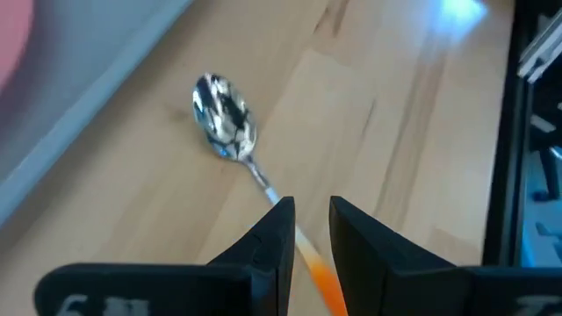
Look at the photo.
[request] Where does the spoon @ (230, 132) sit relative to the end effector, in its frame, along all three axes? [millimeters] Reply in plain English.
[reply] The fingertips need to go 43 mm to the left, 13 mm up and 73 mm forward.
